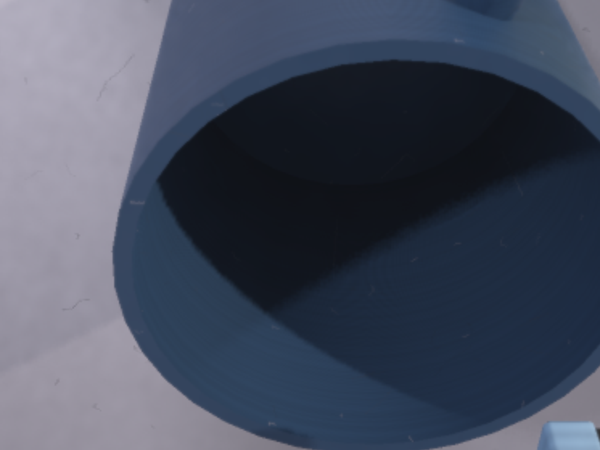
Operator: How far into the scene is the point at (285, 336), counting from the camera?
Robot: 19.0cm.
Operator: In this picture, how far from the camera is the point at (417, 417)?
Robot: 17.7cm.
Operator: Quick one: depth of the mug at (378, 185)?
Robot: 23.6cm.
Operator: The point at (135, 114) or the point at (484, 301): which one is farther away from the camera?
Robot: The point at (135, 114).
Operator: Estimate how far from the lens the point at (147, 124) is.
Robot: 14.7cm.
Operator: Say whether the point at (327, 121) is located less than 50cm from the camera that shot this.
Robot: Yep.
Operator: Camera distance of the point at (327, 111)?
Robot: 22.4cm.
